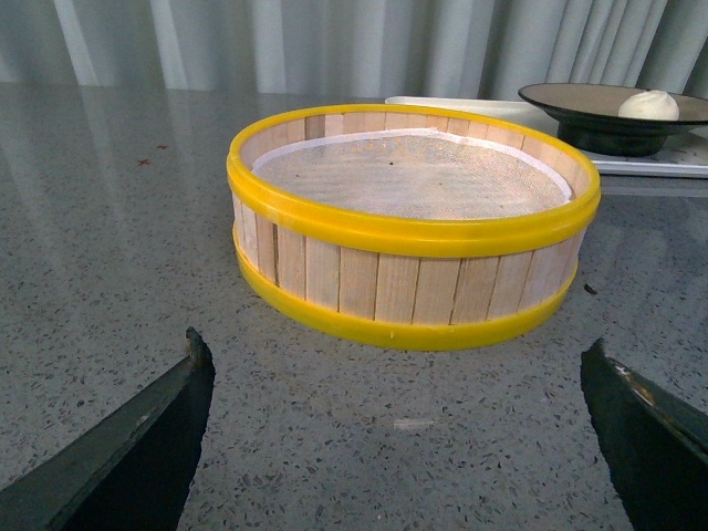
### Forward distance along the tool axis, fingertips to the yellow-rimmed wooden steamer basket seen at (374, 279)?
About 8.8 centimeters

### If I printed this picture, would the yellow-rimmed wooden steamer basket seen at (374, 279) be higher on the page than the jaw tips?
Yes

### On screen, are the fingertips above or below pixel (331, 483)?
Above

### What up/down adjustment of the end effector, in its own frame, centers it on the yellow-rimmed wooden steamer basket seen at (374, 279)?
Down: 3.0 centimeters

